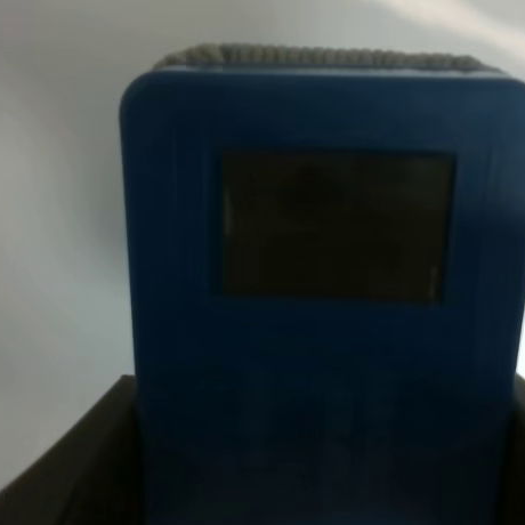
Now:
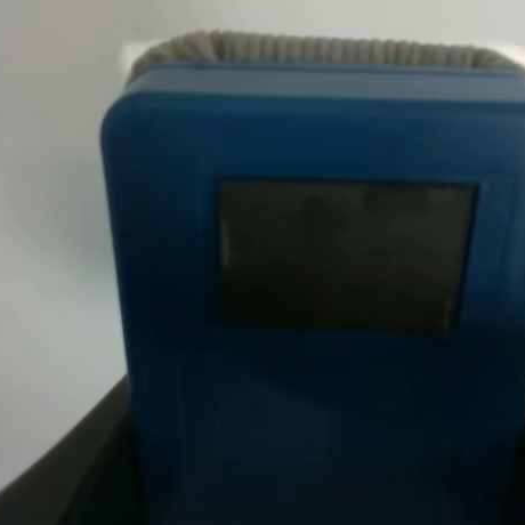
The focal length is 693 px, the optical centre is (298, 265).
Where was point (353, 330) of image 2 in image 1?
moved
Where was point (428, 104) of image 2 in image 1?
moved
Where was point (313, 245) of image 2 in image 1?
moved
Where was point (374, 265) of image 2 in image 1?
moved
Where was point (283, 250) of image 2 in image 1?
moved
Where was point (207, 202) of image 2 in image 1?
moved
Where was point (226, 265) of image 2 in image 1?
moved
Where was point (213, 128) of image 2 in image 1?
moved
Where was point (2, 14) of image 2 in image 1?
out of view
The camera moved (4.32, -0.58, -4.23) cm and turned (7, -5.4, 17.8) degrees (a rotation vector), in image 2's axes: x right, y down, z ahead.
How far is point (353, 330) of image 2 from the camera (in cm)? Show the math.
Match in image 1: it moved, so can't triangulate
Depth by eye ≈ 8.8 cm
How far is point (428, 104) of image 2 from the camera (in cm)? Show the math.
Match in image 1: it moved, so can't triangulate
Depth by eye ≈ 7.7 cm
